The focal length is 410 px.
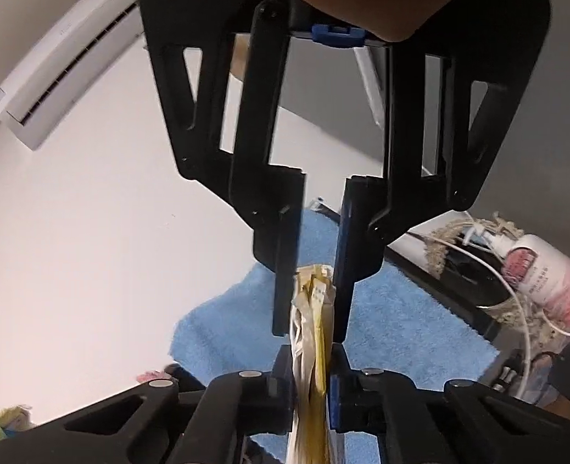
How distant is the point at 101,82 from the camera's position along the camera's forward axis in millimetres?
1199

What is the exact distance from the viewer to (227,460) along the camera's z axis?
0.06m

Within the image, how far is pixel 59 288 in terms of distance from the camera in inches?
36.51

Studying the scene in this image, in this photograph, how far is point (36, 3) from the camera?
121.2 cm

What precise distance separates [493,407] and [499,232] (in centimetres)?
46.2

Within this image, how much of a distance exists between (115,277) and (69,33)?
0.87 metres

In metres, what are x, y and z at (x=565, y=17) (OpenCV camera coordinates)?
(0.219, -0.179, 0.239)

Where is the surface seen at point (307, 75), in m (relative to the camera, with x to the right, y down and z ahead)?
(0.034, -0.262, 0.651)

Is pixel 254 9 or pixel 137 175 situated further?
pixel 137 175

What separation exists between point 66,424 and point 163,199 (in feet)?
2.94

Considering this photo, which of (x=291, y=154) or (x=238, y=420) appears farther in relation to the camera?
(x=291, y=154)

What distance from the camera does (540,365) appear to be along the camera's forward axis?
402 millimetres

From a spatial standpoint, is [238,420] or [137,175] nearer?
[238,420]

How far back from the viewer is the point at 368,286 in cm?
58.5

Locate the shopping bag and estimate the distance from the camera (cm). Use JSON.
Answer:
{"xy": [311, 359], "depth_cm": 11.8}

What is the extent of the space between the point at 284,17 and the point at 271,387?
0.316 ft

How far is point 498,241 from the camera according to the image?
47.0cm

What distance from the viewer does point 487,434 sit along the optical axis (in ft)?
0.21
